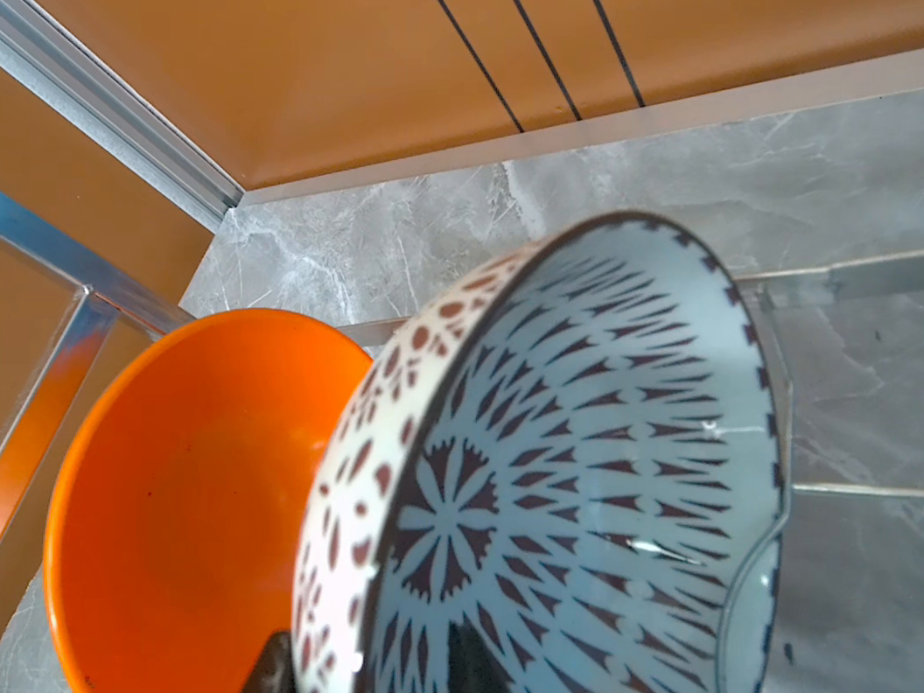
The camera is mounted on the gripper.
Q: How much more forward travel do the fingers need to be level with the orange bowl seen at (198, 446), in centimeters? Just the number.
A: 7.6
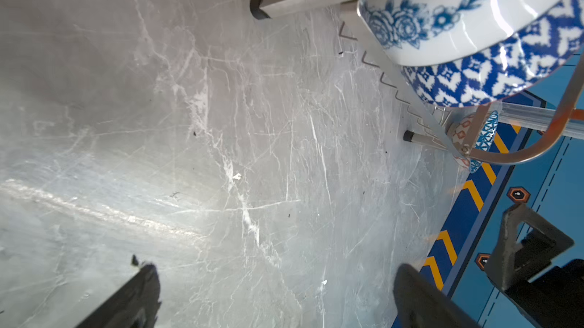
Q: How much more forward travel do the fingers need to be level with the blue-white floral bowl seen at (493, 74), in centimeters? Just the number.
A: 9.1
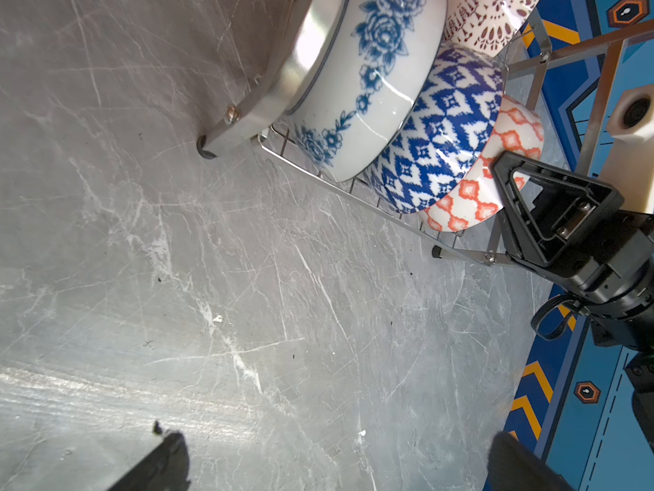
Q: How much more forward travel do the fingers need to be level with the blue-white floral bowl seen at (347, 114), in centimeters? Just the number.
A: 11.2
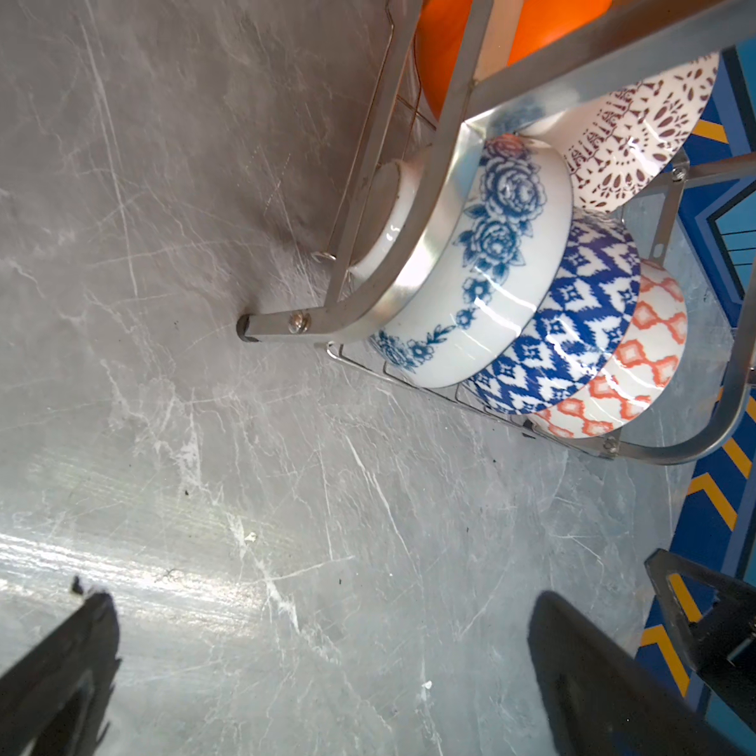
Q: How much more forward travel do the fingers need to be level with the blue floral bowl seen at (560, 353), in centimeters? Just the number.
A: 12.2
